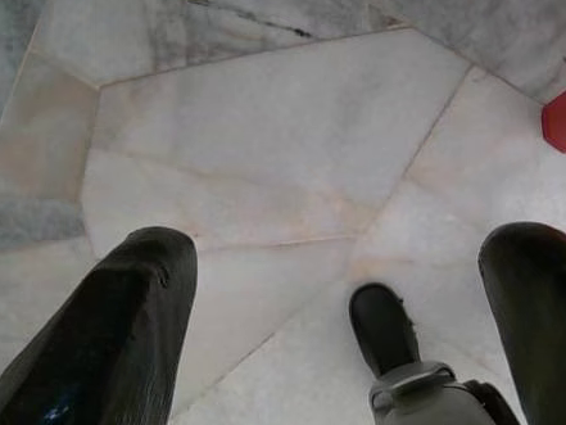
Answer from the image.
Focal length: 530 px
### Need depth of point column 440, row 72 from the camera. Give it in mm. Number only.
645

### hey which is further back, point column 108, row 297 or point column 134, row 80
point column 134, row 80

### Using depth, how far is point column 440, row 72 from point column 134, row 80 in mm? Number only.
396

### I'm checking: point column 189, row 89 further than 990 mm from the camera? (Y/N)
N.

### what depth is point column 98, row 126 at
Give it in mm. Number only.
699

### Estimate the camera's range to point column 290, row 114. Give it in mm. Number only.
667

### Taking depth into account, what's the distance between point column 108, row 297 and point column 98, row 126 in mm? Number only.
678

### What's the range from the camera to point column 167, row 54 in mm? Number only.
685

